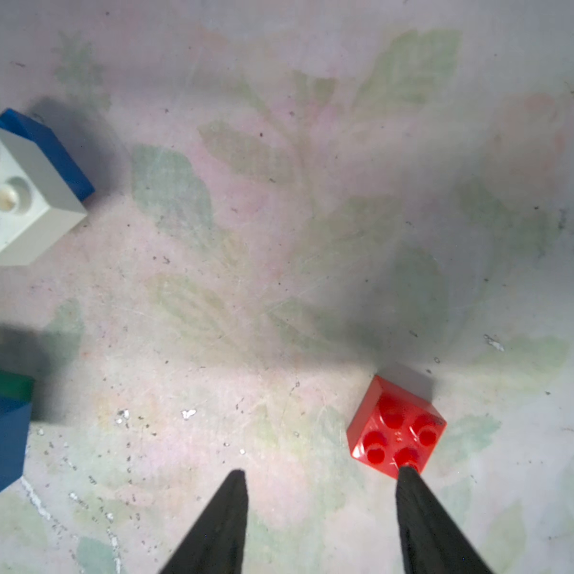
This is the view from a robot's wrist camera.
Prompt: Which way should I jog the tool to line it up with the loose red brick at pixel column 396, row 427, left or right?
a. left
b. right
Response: b

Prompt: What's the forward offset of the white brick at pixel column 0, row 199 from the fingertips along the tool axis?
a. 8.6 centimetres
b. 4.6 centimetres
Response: b

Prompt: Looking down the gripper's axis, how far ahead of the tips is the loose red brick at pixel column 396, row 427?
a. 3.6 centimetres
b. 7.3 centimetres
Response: a

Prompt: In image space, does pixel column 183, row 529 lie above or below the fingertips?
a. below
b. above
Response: a

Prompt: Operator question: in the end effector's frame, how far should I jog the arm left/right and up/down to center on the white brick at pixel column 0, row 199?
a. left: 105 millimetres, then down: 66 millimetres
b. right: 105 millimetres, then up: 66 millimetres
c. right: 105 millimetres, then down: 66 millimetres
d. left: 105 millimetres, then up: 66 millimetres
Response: d

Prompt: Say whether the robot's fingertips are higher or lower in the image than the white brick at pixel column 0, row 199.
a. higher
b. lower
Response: b

